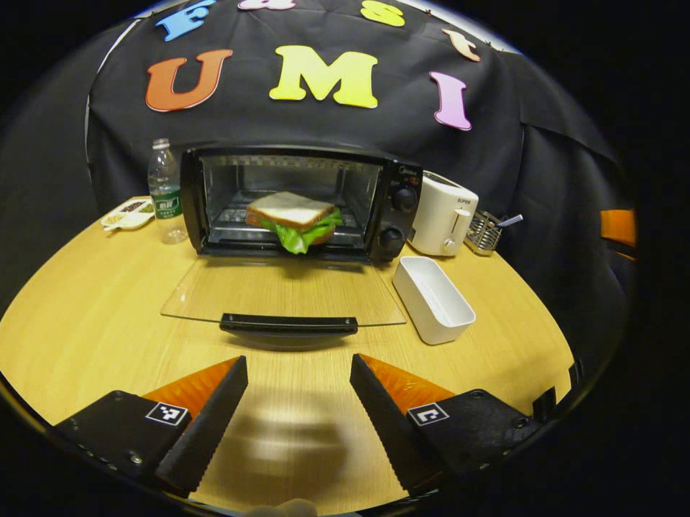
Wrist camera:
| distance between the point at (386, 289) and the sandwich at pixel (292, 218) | 18.1 centimetres |
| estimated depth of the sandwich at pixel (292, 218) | 30.9 centimetres |
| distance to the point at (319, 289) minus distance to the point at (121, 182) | -14.3 centimetres |
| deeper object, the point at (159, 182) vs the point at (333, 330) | the point at (159, 182) |
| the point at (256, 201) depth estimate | 33.6 centimetres |
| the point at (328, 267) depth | 36.4 centimetres |
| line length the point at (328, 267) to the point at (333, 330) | 16.7 centimetres |
